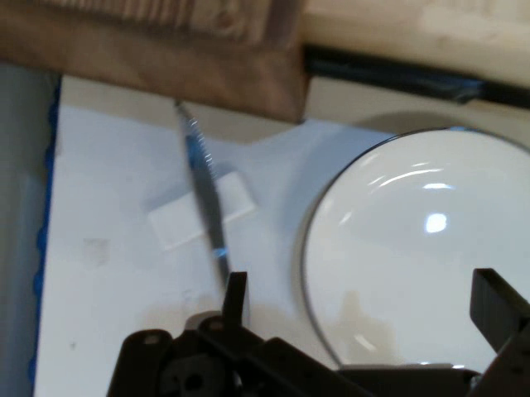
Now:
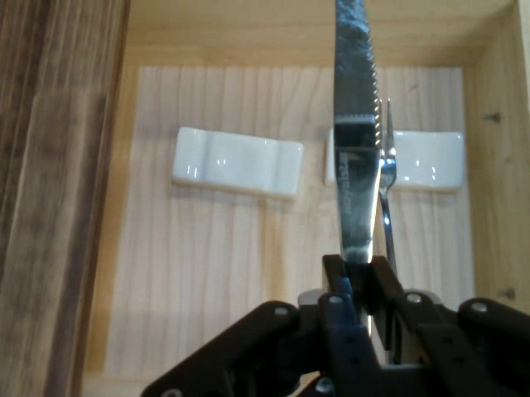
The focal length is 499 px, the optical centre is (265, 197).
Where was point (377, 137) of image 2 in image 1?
moved
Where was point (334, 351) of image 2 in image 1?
on the gripper
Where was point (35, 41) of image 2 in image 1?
out of view
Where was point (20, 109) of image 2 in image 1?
out of view
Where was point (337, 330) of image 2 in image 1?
on the gripper
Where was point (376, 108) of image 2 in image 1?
moved
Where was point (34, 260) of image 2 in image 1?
out of view
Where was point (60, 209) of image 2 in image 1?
out of view
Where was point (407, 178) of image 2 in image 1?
out of view
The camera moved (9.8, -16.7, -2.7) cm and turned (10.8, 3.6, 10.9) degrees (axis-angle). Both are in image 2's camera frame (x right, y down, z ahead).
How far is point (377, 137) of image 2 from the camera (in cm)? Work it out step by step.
Same point in image 1: it moved, so can't triangulate
Depth by eye: about 15.9 cm
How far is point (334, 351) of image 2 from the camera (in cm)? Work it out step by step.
Same point in image 1: it moves with the camera, so can't triangulate
Depth by eye: about 10.7 cm
